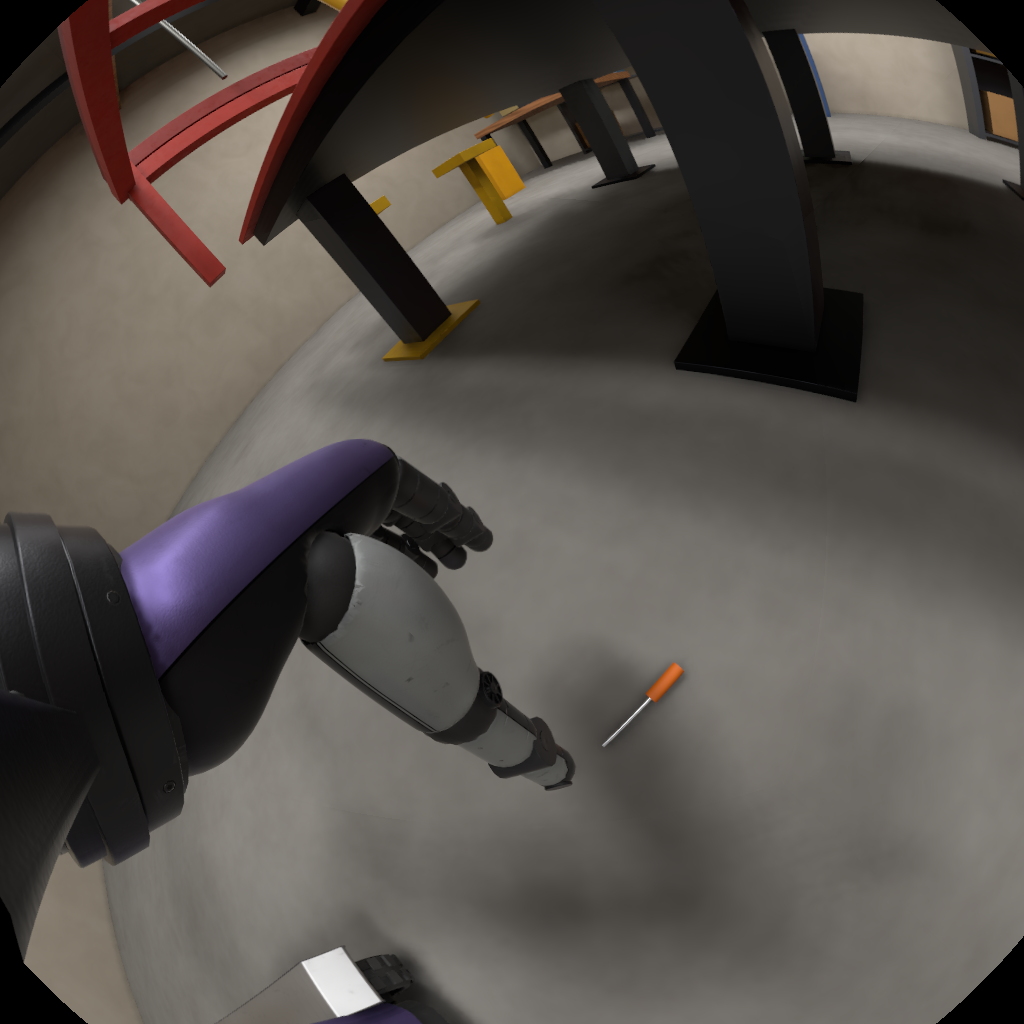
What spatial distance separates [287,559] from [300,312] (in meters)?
4.942

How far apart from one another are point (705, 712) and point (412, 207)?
5.869m

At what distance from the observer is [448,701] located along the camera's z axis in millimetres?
140

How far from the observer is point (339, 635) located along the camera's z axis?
115mm

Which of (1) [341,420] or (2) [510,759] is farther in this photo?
(1) [341,420]

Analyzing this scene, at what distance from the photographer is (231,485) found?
205.4cm

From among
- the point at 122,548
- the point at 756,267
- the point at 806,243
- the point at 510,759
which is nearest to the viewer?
the point at 510,759

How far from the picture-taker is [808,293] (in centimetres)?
45.7

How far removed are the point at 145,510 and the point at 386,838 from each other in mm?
4754

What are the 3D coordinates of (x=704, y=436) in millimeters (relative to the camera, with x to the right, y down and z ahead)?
(315, -124, 597)

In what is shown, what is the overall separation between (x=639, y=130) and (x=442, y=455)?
20.448 ft

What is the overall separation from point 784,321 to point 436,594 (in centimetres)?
73.8

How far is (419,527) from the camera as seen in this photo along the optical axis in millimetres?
319

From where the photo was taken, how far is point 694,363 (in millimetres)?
671

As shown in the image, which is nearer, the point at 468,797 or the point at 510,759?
the point at 510,759

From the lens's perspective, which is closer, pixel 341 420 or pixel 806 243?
pixel 806 243

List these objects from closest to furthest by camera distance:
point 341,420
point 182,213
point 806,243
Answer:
point 806,243
point 341,420
point 182,213

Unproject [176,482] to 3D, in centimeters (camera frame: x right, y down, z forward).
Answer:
(-372.7, -32.8, 335.3)

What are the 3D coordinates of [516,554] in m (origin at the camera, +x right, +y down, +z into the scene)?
(0.007, 0.070, 0.658)

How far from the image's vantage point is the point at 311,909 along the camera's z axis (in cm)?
40.2

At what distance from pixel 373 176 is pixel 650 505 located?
556.5cm

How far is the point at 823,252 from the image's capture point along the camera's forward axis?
686 mm

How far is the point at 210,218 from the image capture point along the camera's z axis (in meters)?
2.611
